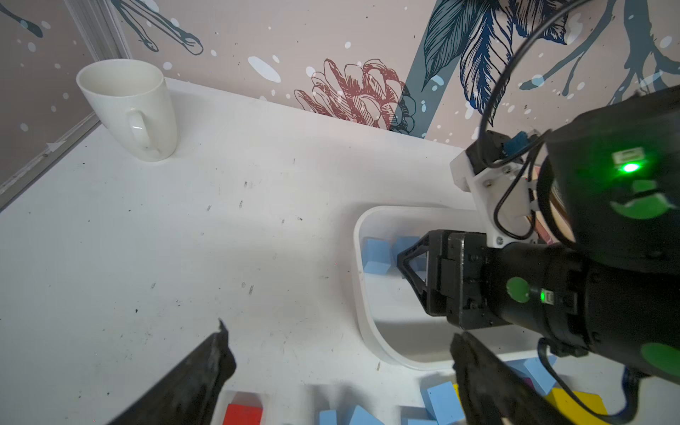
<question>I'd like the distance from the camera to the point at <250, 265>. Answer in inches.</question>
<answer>11.3 inches</answer>
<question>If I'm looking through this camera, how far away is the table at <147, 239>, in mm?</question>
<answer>279 millimetres</answer>
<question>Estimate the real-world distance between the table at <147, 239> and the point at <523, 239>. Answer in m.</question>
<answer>0.377 metres</answer>
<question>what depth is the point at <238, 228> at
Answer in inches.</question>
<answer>12.3 inches</answer>
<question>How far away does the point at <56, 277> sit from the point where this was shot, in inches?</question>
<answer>9.4 inches</answer>
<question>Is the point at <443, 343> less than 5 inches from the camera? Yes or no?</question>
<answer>no</answer>
